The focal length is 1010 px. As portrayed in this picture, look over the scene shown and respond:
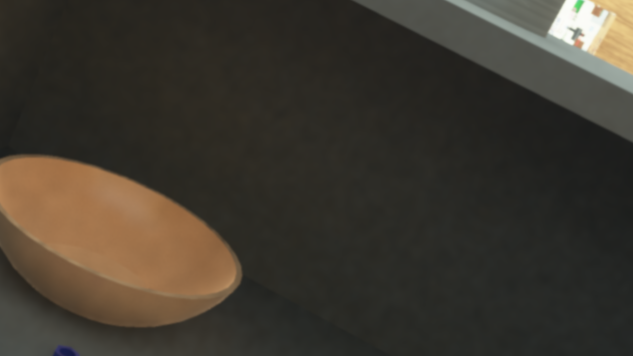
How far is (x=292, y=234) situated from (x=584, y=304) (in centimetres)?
16.3

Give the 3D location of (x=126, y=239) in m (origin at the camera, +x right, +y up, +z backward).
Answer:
(-0.098, -0.032, -0.516)

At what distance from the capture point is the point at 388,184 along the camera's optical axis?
557mm

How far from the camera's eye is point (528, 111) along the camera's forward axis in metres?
0.536

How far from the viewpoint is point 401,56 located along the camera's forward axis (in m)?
0.542

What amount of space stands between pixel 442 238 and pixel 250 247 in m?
0.108

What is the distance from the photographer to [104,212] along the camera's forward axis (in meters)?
0.517

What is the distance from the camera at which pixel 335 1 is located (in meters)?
0.543

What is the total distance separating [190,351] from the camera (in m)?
0.467

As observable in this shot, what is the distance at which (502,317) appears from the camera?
559 millimetres

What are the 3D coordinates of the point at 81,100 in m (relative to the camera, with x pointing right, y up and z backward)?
(-0.136, 0.045, -0.579)

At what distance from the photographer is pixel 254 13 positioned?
552 mm

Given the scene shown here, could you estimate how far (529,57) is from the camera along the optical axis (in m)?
0.322

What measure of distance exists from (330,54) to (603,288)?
0.631ft

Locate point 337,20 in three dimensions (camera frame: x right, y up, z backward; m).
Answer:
(0.011, 0.085, -0.545)
